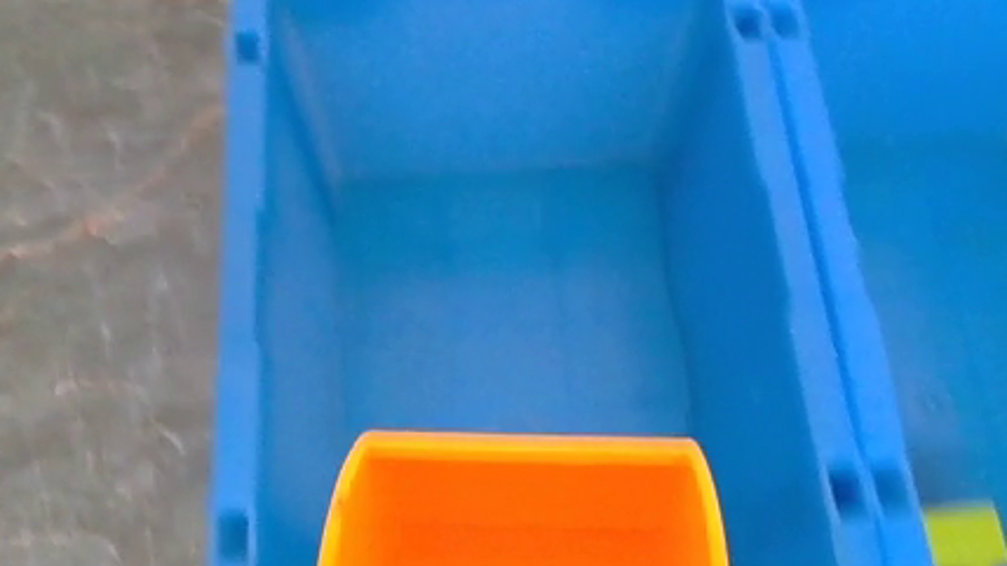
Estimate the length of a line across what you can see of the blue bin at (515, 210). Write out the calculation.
Real size ≈ 15.1 cm
Edges: (223, 282), (824, 305)
Size in pixels = √((824 - 223)² + (305 - 282)²) = 601 px
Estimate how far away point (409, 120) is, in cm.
33.2
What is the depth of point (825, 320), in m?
0.230
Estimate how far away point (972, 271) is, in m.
0.357
